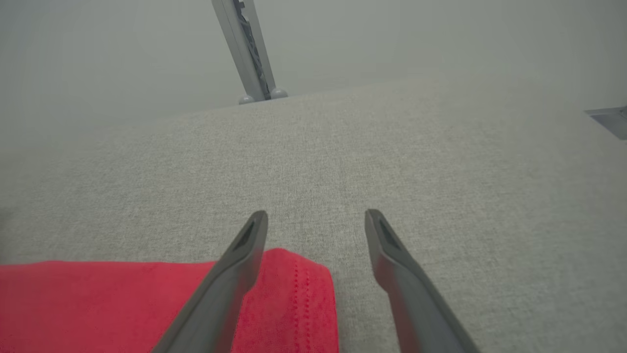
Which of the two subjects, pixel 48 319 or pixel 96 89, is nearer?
pixel 48 319

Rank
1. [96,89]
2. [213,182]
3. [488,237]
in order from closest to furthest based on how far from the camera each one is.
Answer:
[488,237] < [213,182] < [96,89]

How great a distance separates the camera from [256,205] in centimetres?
16.1

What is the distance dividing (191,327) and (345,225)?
0.326 ft

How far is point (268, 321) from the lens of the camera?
9.6 centimetres

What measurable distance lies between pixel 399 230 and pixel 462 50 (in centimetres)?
54.6

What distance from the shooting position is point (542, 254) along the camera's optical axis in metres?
0.12

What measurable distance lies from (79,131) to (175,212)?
66.9cm

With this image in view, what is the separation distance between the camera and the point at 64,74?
0.48 meters

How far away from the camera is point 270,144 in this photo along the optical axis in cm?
20.8

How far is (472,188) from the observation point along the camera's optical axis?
152mm

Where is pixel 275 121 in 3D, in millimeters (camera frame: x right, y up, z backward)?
(-38, 73, -237)

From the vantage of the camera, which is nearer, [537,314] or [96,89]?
[537,314]

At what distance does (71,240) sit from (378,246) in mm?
207

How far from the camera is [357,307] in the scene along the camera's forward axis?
113 mm

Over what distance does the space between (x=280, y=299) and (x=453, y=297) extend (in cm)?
8.1

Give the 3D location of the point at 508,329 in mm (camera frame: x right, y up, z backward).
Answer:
(86, -59, -103)

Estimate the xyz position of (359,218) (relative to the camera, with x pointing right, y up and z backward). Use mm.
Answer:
(27, -14, -145)

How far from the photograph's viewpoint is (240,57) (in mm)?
494

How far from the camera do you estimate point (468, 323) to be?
0.348 ft

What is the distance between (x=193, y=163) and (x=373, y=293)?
17.3cm

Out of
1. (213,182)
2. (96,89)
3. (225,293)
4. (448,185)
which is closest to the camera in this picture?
(225,293)

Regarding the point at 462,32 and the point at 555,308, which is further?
the point at 462,32
